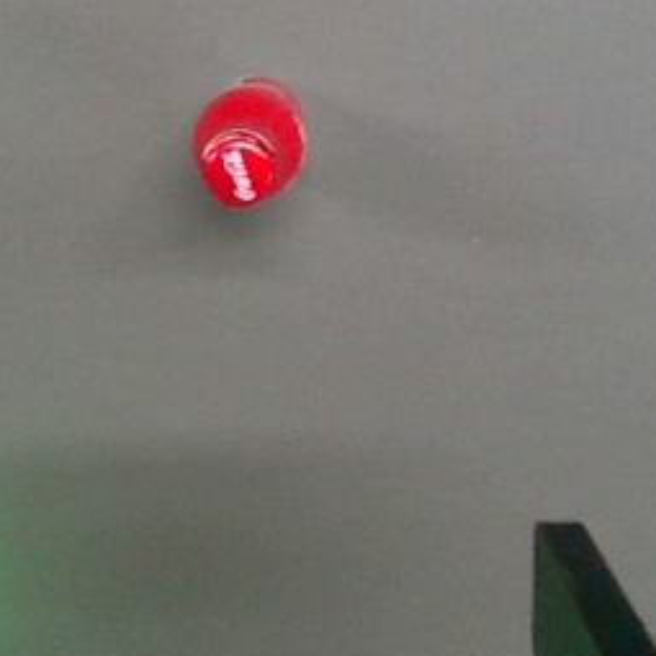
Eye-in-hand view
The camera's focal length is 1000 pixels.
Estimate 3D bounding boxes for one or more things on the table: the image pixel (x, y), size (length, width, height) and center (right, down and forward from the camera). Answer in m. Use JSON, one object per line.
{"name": "red bottle", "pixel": [250, 140], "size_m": [0.047, 0.045, 0.148], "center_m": [-0.035, -0.095, 0.470]}

